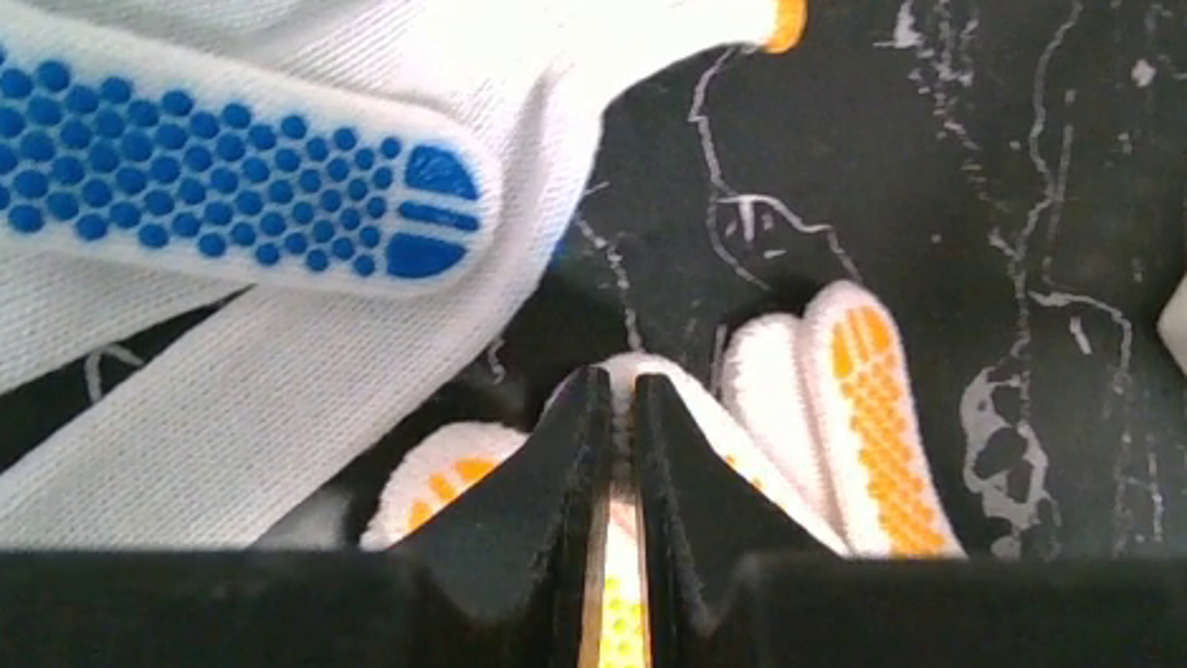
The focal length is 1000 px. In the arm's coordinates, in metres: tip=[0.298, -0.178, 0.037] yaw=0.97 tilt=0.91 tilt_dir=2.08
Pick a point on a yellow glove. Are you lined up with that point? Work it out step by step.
Yellow glove: at (874, 413)
Where the gripper would land, going straight down: (548, 366)
Gap right in the image ≈ 0.059 m
Gap up in the image ≈ -0.012 m
Image right, in the arm's axes = (cos(yaw), sin(yaw)) = (cos(0.97), sin(0.97)) = (0.565, 0.825)
Image up, in the arm's axes = (-sin(yaw), cos(yaw)) = (-0.825, 0.565)
Move = gap right × image right + gap up × image up = 0.059 × (0.565, 0.825) + (-0.012) × (-0.825, 0.565) = (0.043, 0.042) m
Goal = tip + move = (0.298, -0.178) + (0.043, 0.042) = (0.341, -0.136) m
Length of the move = √(0.043² + 0.042²) = 0.060 m
Lined up (within 0.02 m)? 0.060 ≥ 0.02, so no
